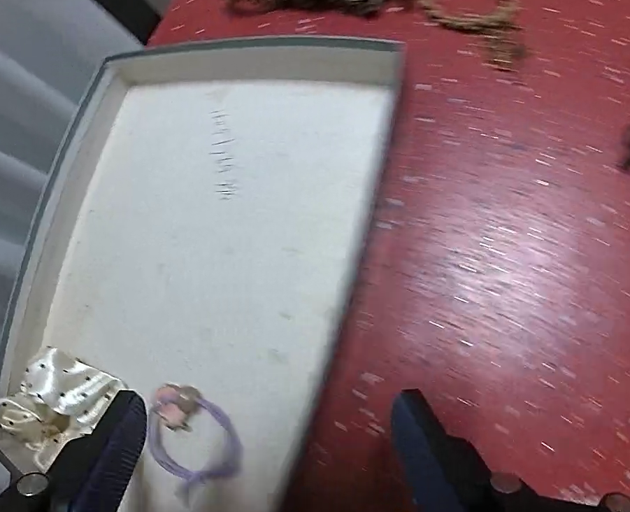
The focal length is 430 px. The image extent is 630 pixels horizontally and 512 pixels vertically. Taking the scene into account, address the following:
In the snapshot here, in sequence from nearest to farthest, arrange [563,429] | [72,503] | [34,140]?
[72,503] < [563,429] < [34,140]

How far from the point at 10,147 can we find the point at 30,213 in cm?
7.9

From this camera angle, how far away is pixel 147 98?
0.28 metres

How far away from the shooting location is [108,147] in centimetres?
27.6

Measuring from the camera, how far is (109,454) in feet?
0.27

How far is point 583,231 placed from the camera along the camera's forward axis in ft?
0.58

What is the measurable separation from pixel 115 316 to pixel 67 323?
47 mm

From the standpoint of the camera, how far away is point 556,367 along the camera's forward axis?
0.17 meters

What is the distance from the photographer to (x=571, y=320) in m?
0.17

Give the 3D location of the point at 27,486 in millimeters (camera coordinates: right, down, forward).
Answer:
(-58, 47, 64)

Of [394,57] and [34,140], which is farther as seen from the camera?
[34,140]

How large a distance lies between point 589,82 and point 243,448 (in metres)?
0.27

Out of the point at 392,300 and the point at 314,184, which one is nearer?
the point at 392,300

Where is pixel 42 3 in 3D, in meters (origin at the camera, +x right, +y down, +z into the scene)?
(-0.272, -0.274, 0.328)

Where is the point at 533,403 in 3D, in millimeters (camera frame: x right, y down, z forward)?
(99, 62, 166)

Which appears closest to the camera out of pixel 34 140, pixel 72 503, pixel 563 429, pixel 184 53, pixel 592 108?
pixel 72 503

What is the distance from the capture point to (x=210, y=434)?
20.0 centimetres

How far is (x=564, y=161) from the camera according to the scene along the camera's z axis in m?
0.19

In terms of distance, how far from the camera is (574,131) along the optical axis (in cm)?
19.0

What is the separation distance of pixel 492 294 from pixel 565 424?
0.228 ft

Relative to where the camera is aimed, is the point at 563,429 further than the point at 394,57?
No

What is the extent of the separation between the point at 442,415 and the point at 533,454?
4.7cm

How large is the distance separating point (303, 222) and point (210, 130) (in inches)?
3.46
